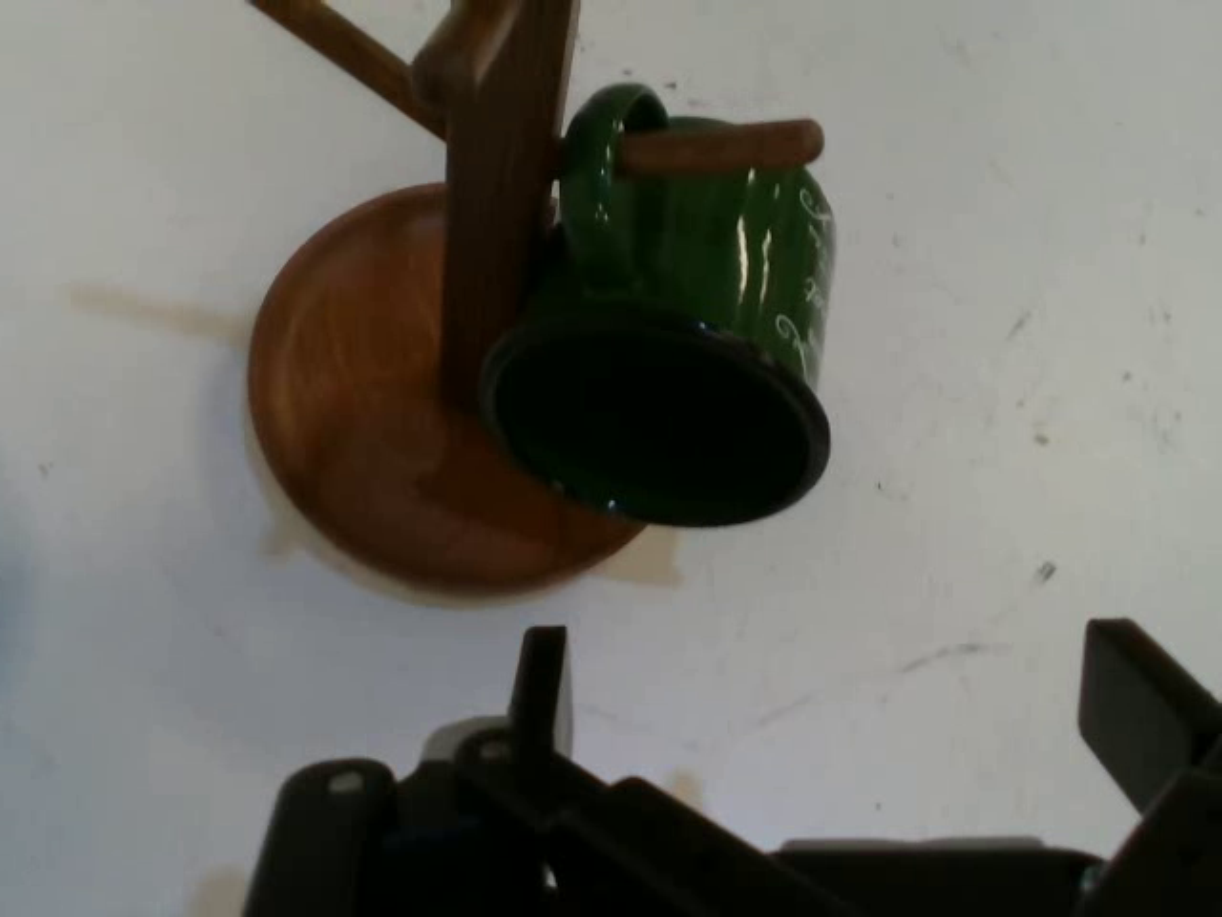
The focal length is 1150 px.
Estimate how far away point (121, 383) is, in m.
0.384
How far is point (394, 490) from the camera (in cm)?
37.5
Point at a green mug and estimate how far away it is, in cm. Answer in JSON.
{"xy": [652, 383], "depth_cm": 32.5}
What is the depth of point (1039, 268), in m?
0.454
